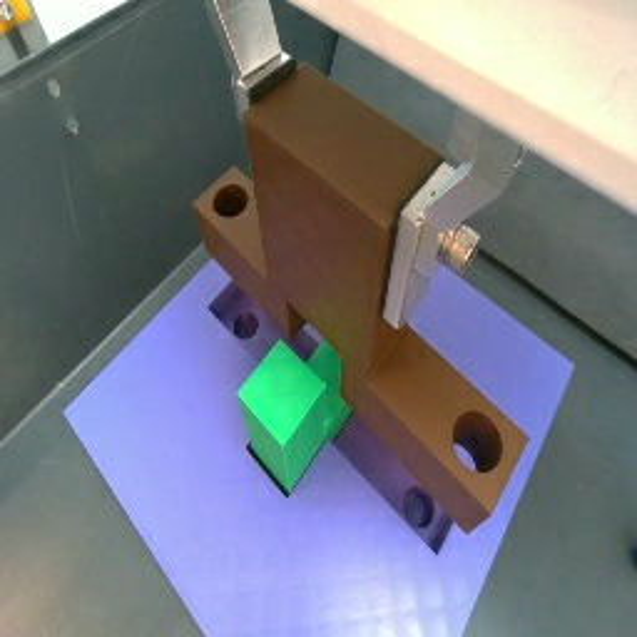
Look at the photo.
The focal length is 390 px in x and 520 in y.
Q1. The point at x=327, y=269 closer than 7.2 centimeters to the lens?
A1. no

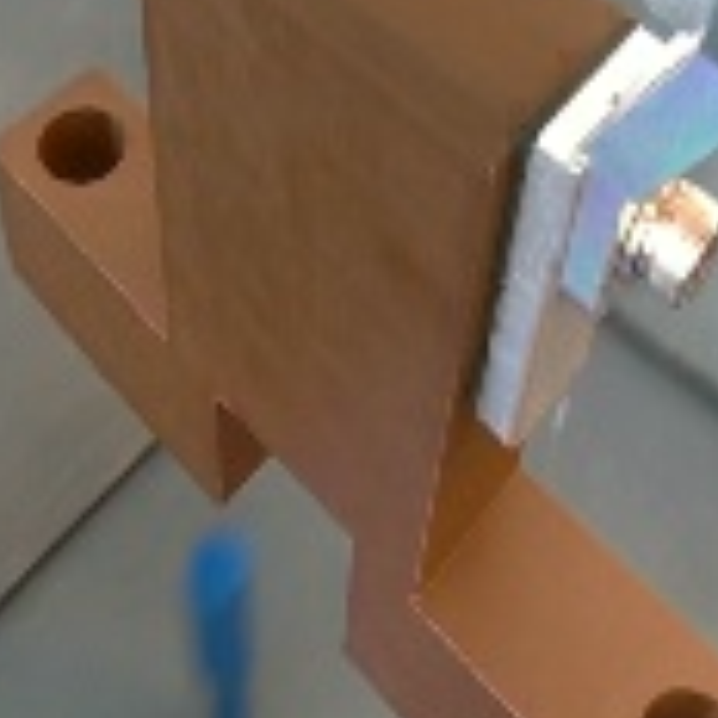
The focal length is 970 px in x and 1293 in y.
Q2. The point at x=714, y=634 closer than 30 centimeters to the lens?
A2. no

